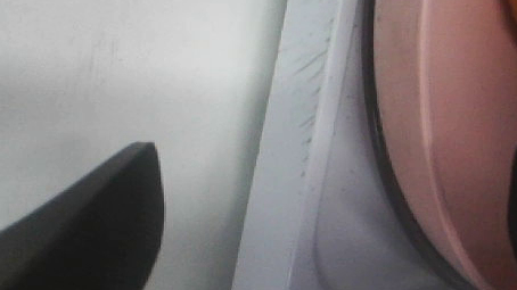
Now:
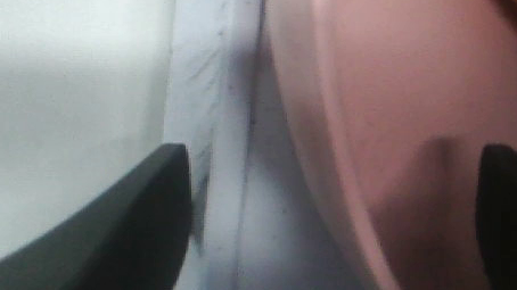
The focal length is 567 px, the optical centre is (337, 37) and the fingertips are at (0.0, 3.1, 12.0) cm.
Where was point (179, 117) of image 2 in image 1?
[284, 99]
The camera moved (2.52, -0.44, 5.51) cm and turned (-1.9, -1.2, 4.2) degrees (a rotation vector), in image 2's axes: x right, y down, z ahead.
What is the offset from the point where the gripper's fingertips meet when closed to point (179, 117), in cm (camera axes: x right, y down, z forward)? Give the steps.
In image 1: (284, 99)
Lens distortion: small
With the camera's turn undone = (284, 99) rotated by (1.9, 1.2, -4.2) degrees = (300, 83)
Parallax in x = 300 - 179 = 121 px
Pixels from centre = 300 - 337 = -37 px
Depth = (focal length * move right - pixels from centre * move ahead) / parallax = (567 * 2.52 - (-37) * 5.51) / 121 = (1428.84 - (-203.87)) / 121 = 1632.71 / 121 = 13.5 cm
Right of the camera = (x - centre x) * depth / focal length = (179 - 337) * 13.5 / 567 = -3.8 cm
Down from the camera = (y - centre y) * depth / focal length = (117 - 37) * 13.5 / 567 = 1.9 cm
From the fingertips = (right, down, depth) - fingertips = (-3.8, 1.9, 13.5) - (0.0, 3.1, 12.0) = (-3.8, -1.2, 1.5) cm
Would closing now pinch that exact spot? no
